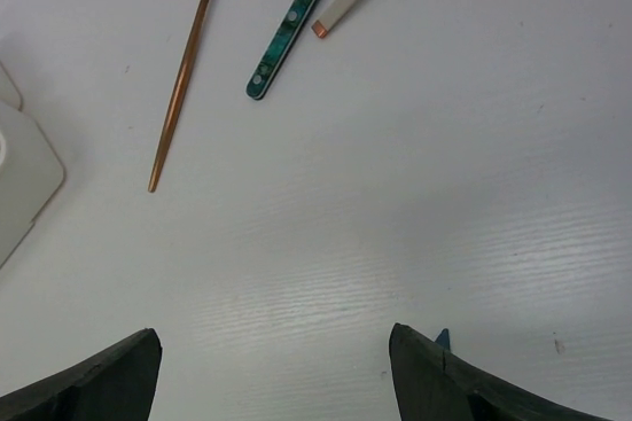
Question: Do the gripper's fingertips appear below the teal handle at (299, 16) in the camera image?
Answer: yep

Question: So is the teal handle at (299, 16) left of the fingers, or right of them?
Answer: right

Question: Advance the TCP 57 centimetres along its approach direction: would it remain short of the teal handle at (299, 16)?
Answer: nope

